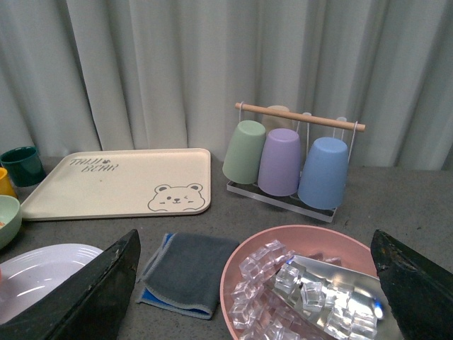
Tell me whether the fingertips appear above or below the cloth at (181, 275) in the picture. above
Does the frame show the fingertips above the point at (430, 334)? yes
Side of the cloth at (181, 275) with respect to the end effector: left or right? left
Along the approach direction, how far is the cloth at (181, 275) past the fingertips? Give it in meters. 0.208
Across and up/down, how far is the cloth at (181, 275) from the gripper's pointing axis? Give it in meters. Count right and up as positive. (-0.076, -0.269)
